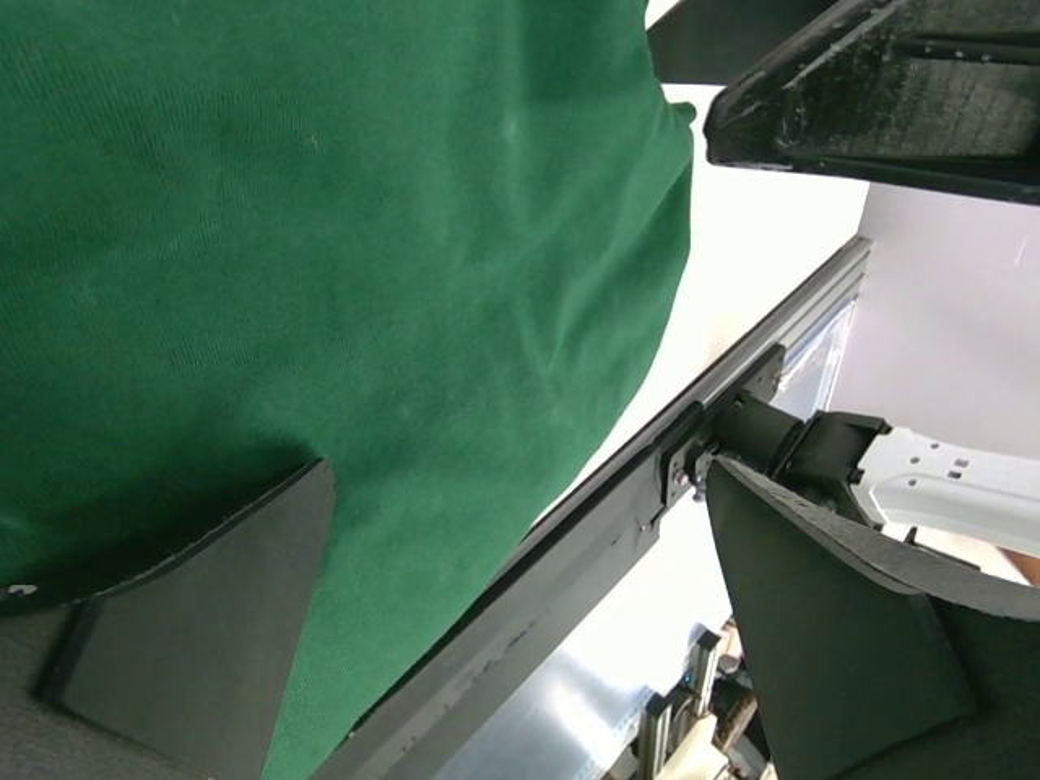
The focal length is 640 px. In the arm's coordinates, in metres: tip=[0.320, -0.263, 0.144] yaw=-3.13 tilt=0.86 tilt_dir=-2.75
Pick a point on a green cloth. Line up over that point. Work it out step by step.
Green cloth: pixel (369, 236)
Spot straight below the gripper: (426, 418)
Gap right in the picture ~ -0.007 m
Gap up in the picture ~ 0.050 m
Picture right, in the arm's axes = (cos(yaw), sin(yaw)) = (cos(-3.13), sin(-3.13)) = (-1.000, -0.012)
Picture up, in the arm's axes = (-sin(yaw), cos(yaw)) = (0.012, -1.000)
Move = gap right * picture right + gap up * picture up = -0.007 * (-1.000, -0.012) + 0.050 * (0.012, -1.000) = (0.008, -0.050) m
Goal = tip + move = (0.320, -0.263) + (0.008, -0.050) = (0.328, -0.313) m
Length of the move = sqrt(0.008**2 + (-0.050)**2) = 0.051 m
Lined up to begin with (within 0.02 m)? 0.051 >= 0.02, so no
